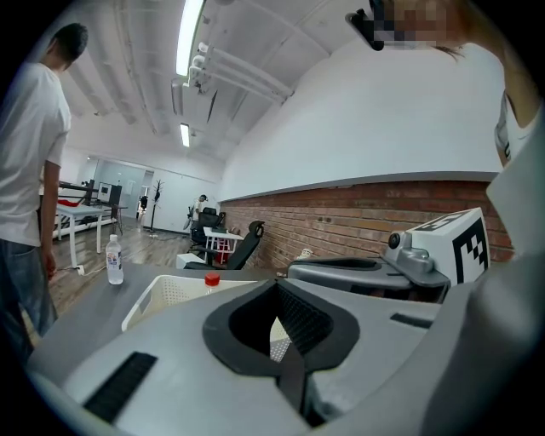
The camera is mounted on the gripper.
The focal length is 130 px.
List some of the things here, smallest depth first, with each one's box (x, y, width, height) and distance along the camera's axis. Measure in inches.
- clear plastic bottle: [204, 272, 17, 23], 9.5 in
- black office chair: [184, 221, 80, 49], 47.2 in
- black office chair: [190, 208, 30, 42], 120.3 in

